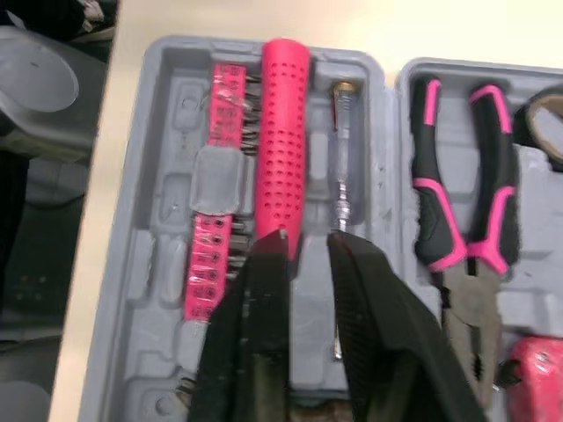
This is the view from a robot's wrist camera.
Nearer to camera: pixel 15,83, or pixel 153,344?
pixel 153,344
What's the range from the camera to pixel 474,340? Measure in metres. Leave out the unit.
0.146
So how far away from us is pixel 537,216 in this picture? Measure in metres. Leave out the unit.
0.161
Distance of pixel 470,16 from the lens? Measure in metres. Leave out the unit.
0.208
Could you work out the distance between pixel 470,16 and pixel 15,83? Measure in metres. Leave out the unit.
0.298
